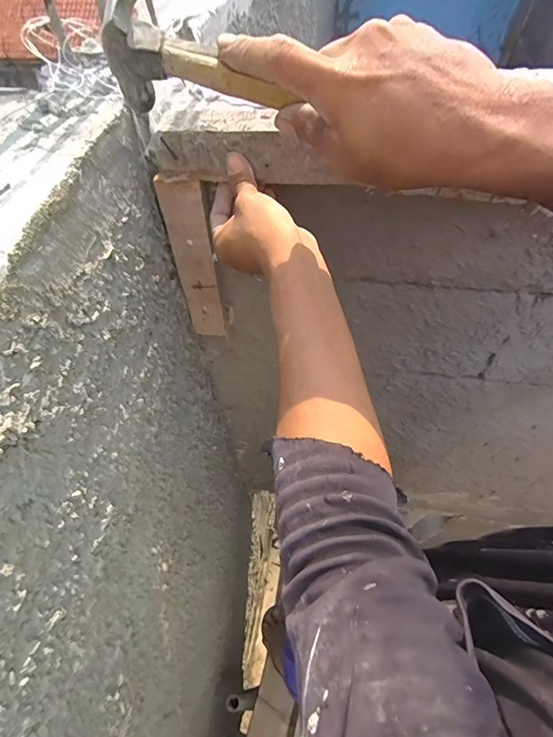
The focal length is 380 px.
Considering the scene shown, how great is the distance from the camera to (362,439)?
295 mm

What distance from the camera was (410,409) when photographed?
769mm

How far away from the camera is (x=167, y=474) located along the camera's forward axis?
1.835ft

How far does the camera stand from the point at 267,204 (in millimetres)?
348

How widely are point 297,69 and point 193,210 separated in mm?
227

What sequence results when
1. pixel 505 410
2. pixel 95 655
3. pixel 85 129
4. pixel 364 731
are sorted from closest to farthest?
pixel 364 731
pixel 85 129
pixel 95 655
pixel 505 410

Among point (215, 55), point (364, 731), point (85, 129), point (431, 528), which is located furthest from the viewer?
point (431, 528)

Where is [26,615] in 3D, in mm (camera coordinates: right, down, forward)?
(-204, 202, 287)

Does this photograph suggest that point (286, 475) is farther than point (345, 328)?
No

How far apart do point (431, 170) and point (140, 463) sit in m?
0.419

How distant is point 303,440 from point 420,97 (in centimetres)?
22.7

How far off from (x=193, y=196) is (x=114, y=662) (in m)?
0.565

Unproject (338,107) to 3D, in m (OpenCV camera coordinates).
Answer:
(0.036, -0.152, 0.232)

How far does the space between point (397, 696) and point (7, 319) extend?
30.8cm

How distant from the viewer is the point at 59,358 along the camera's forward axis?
30.0cm

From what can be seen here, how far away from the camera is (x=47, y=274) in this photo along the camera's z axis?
281 mm

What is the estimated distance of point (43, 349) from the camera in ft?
0.915

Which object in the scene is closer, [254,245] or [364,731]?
[364,731]

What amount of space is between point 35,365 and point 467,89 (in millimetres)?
324

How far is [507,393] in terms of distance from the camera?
2.252 feet

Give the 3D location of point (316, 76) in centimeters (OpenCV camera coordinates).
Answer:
(2.2, -16.6, 22.7)

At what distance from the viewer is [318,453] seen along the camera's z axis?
0.285m

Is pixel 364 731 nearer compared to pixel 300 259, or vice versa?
pixel 364 731
